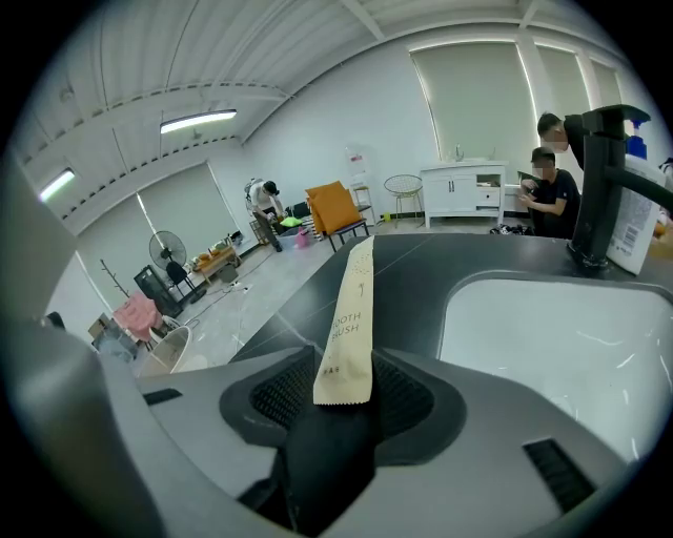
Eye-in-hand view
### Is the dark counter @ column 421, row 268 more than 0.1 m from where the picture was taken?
Yes

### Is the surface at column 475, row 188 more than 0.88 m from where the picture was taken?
Yes

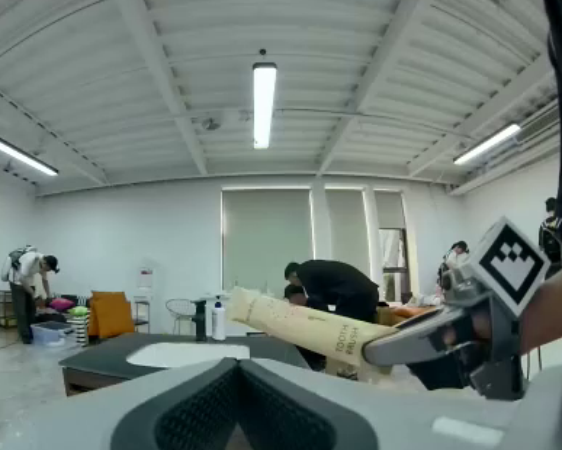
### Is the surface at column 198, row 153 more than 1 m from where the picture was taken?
Yes

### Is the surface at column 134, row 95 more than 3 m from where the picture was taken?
No

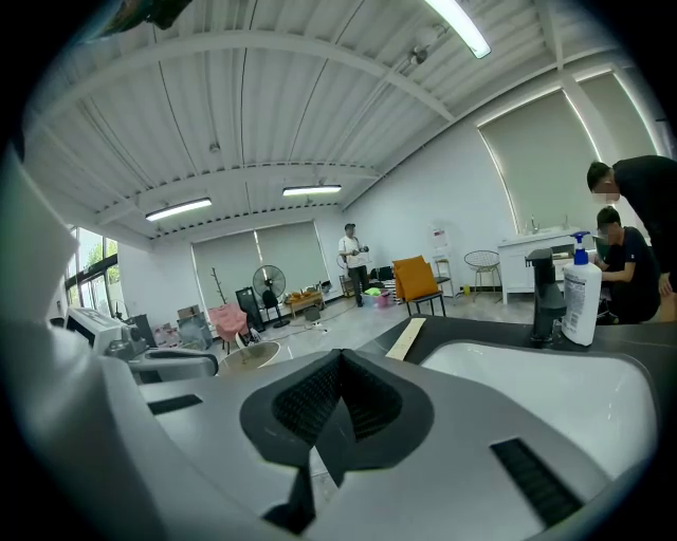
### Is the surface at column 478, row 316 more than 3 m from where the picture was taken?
No

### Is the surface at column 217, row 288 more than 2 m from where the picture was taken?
Yes

